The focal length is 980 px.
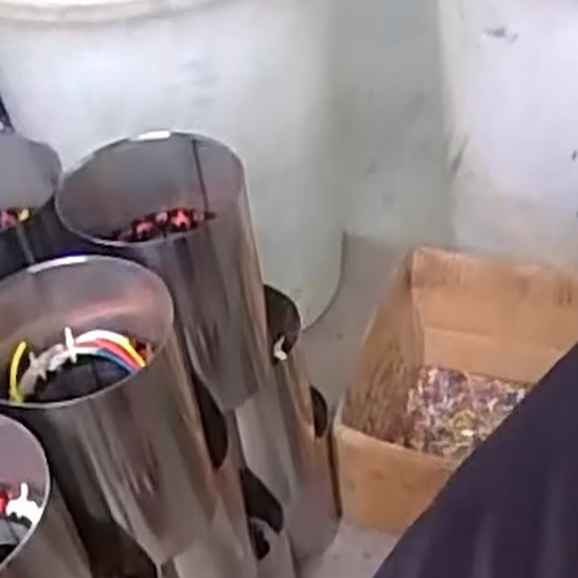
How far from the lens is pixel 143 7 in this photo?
85.7 centimetres

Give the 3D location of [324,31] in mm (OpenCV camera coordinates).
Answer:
(36, -250, 1021)

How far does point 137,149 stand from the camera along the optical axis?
675 millimetres

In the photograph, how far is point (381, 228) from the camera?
1403mm

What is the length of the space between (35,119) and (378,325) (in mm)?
416

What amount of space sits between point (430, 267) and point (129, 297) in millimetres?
508

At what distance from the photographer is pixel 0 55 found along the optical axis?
978 mm

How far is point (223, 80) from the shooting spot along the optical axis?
928 millimetres

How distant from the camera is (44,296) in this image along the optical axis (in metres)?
0.609

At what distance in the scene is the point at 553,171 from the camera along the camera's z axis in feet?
3.083

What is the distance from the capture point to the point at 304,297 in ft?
3.892

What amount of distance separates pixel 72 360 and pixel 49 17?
14.14 inches

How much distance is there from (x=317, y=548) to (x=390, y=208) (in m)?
0.592

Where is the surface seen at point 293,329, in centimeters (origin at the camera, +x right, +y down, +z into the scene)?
(0.4, 3.5, 82.2)

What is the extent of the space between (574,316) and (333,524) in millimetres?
335

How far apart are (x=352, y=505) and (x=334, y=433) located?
8.1cm

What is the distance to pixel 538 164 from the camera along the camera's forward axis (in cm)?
93.6

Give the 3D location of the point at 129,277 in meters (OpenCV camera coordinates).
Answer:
(-0.097, -0.005, 0.613)
